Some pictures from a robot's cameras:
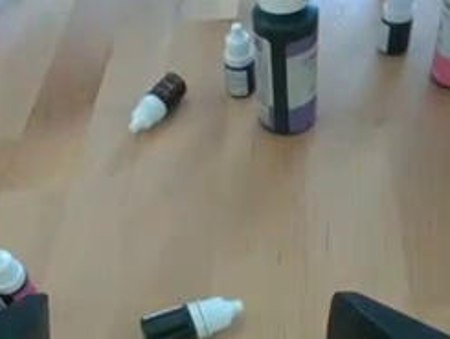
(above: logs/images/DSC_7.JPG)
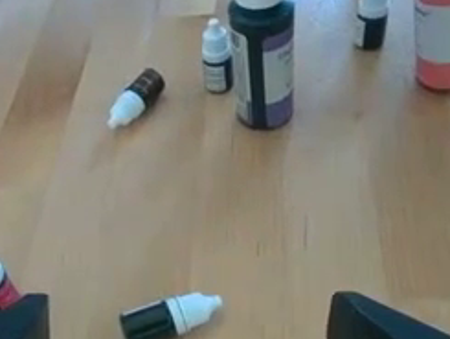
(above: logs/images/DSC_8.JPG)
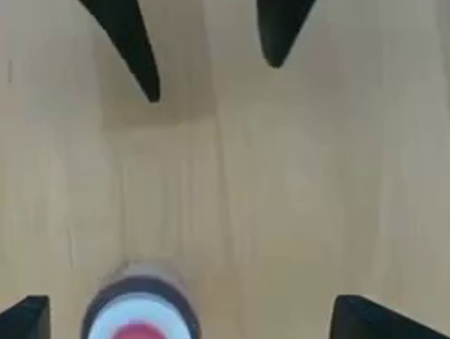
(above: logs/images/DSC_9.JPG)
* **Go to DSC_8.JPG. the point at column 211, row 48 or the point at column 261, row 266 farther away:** point at column 211, row 48
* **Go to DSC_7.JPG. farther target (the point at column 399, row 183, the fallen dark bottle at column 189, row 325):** point at column 399, row 183
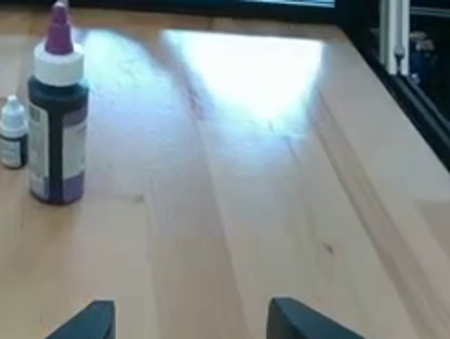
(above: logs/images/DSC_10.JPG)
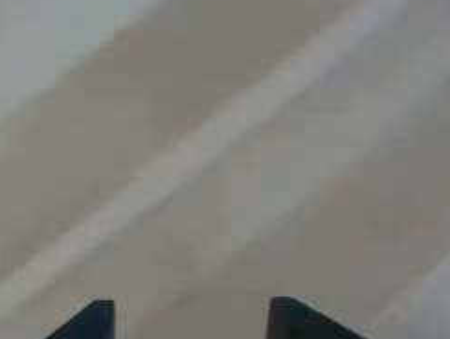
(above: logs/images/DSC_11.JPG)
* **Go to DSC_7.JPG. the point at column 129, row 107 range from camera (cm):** 41
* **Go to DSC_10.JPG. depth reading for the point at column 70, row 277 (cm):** 31
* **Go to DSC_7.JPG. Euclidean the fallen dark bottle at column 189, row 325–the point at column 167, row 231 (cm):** 7
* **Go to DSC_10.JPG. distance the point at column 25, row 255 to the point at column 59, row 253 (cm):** 2
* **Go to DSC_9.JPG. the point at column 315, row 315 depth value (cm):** 25
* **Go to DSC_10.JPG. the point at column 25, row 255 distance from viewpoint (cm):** 32
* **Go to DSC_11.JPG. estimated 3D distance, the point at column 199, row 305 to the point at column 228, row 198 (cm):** 4
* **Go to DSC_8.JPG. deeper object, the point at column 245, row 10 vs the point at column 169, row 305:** point at column 245, row 10
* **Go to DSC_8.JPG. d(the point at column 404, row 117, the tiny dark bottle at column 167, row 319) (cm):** 19
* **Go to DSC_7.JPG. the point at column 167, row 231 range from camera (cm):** 33
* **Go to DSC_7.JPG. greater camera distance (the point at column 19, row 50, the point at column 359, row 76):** point at column 19, row 50
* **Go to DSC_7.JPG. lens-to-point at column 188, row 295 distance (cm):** 30
